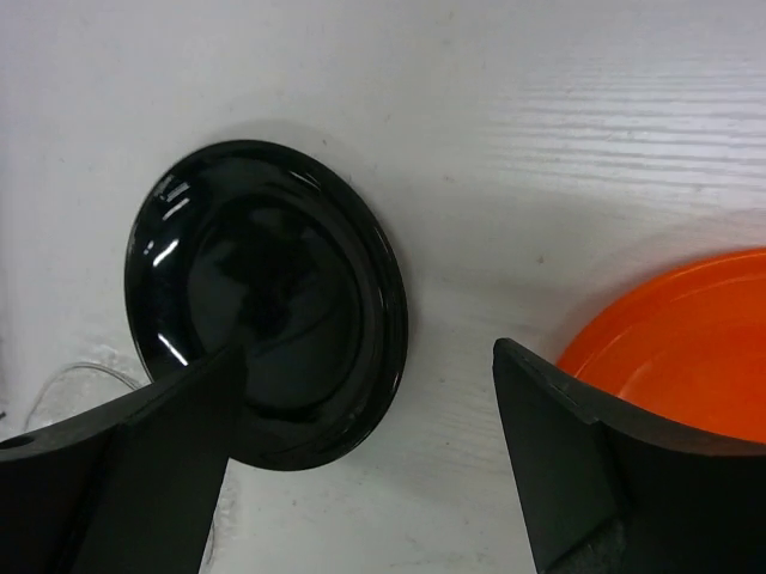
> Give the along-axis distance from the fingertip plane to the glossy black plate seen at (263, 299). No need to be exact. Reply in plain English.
Ignoring sideways offset, the glossy black plate seen at (263, 299) is ahead of the fingertips along the tool axis by 0.05 m.
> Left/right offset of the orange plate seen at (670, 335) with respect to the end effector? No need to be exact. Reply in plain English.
Measured left/right from the fingertips, the orange plate seen at (670, 335) sits 0.10 m right.
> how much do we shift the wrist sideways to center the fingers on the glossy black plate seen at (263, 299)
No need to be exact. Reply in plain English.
To be in line with the glossy black plate seen at (263, 299), the fingertips should slide 0.05 m left.
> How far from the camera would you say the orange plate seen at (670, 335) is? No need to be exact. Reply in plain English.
From the viewpoint of this photo, the orange plate seen at (670, 335) is 0.16 m away.
